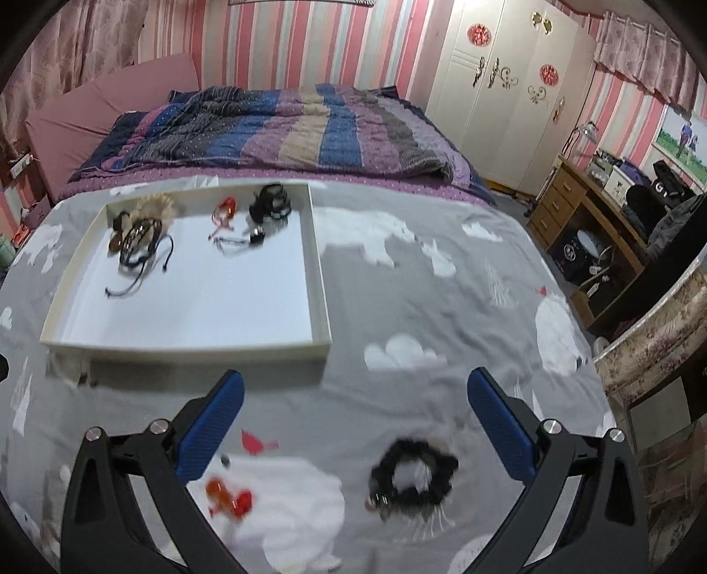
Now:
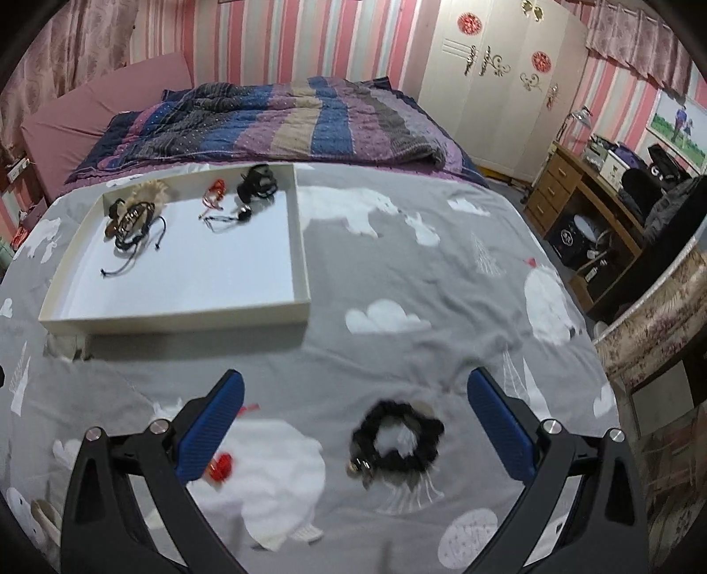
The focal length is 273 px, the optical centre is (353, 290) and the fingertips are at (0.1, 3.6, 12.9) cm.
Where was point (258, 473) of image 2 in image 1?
[278, 509]
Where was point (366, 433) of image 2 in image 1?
[385, 469]
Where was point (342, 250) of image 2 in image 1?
[359, 280]
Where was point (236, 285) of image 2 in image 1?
[250, 317]
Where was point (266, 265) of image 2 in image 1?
[281, 295]
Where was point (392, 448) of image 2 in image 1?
[410, 485]
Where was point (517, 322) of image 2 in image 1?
[528, 355]
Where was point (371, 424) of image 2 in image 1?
[389, 461]
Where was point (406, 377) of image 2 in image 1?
[423, 413]
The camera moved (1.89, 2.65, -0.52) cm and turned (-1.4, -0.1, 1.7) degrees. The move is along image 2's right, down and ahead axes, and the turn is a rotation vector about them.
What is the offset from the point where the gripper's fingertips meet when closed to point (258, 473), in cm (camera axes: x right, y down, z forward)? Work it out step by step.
In image 1: (278, 509)
Lens distortion: too large to triangulate
Estimated depth ~ 15.7 cm
Right of the camera ~ -7.0 cm
Down from the camera ~ 13.4 cm
From the fingertips = (right, down, depth) - fingertips = (-7.0, 13.4, 15.7) - (0.1, 3.6, 12.9) = (-7.1, 9.8, 2.8) cm
Would the fingertips close on that exact spot? no
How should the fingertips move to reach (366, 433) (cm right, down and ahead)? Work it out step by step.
In image 1: (385, 469)
Lens distortion: too large to triangulate
Estimated depth ~ 18.3 cm
Right of the camera ~ 1.0 cm
Down from the camera ~ 10.7 cm
From the fingertips = (right, down, depth) - fingertips = (1.0, 10.7, 18.3) - (0.1, 3.6, 12.9) = (0.9, 7.1, 5.4) cm
Would the fingertips close on that exact spot? no
